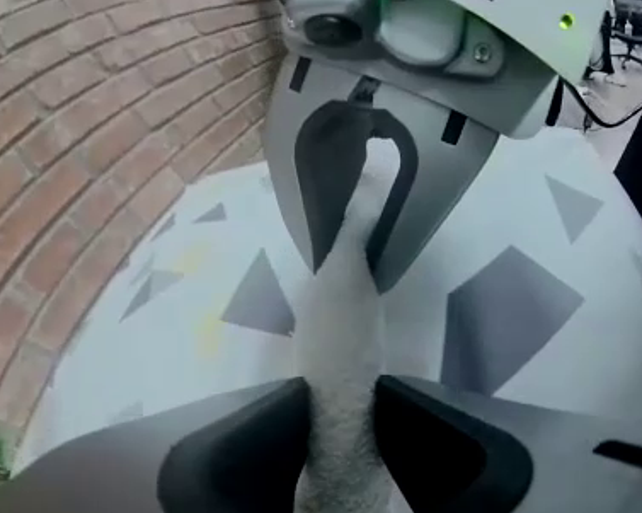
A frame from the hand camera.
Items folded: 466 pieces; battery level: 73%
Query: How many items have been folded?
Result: 466 pieces
Query: Which is closest to the camera between the spot at pixel (160, 207) and the point at (344, 377)?
Result: The point at (344, 377).
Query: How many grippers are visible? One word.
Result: Two
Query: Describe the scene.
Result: Two robot grippers hold a pale, fuzzy, fabric-like item between them, one at the top and one at the bottom of the view. Below is a white surface with scattered grey geometric shapes. A brick-patterned surface is on the left, and dark cables and equipment show at the top right.
